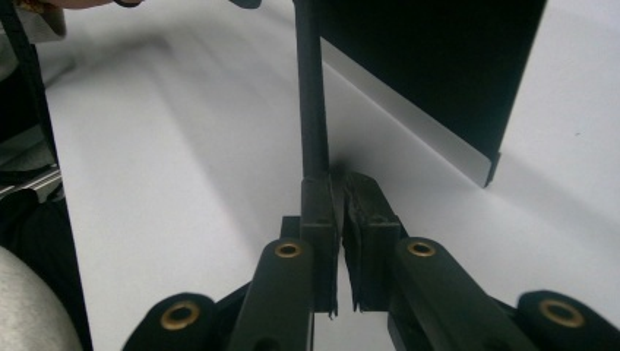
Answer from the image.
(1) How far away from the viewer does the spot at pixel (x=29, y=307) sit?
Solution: 203 mm
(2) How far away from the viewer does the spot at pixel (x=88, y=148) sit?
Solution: 216 mm
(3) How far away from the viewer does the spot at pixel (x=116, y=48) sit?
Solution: 285 mm
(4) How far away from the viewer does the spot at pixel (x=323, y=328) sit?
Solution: 132 mm
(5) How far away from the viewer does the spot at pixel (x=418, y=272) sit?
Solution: 61 mm
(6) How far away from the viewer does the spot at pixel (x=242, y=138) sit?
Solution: 201 mm
